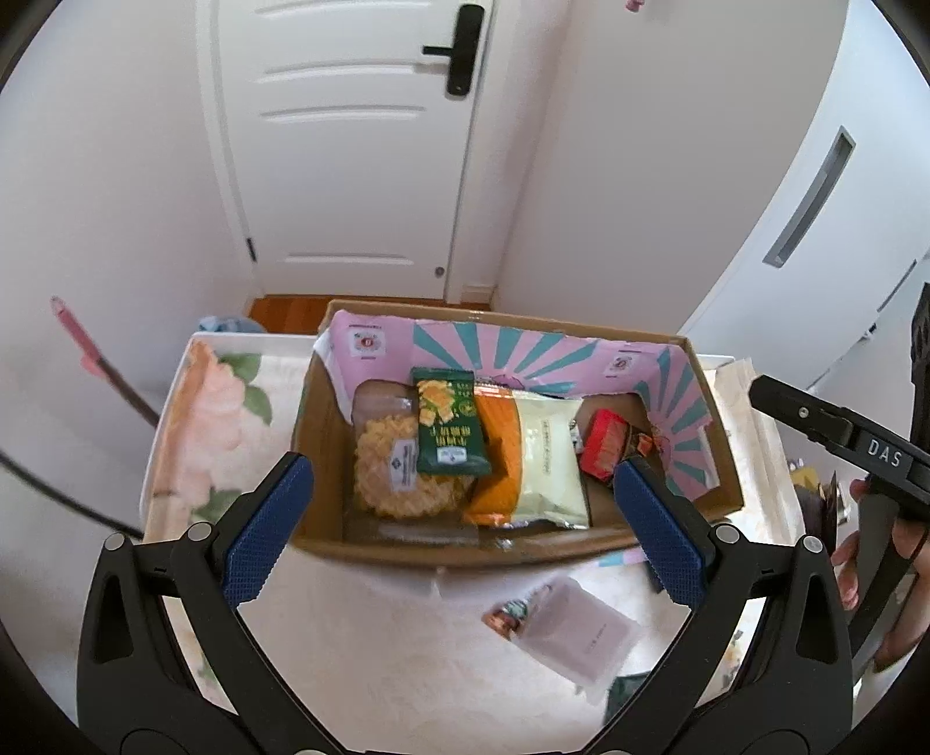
[request] Where along the depth axis is the red packet at (605,446), counting from the camera?
[A] 0.465 m [B] 0.304 m
[reply] [B]
[request] Quick check: the green cracker packet at (449,430) wider than 0.1 m?
[A] No [B] Yes
[reply] [A]
[request] What's the depth to the pale translucent packet at (581,632)?
[A] 0.800 m [B] 0.393 m [C] 0.193 m
[reply] [C]
[request] whats closer to the camera the noodle pack at (394,477) or the cardboard box at (465,552)
[A] the noodle pack [B] the cardboard box
[reply] [B]
[request] Tell me how far into the scene the white door at (348,174) sits, measured from the camera.
[A] 0.944 m [B] 0.250 m [C] 0.486 m [D] 1.835 m
[reply] [A]
